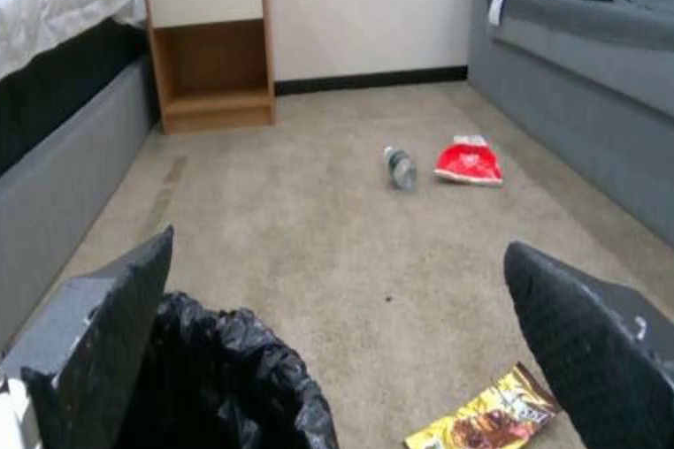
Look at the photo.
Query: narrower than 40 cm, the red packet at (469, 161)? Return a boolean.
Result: true
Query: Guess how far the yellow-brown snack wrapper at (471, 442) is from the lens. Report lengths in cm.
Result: approx. 54 cm
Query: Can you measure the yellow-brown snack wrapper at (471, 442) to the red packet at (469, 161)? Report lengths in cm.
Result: approx. 70 cm
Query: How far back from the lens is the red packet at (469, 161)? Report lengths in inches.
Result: approx. 44 in
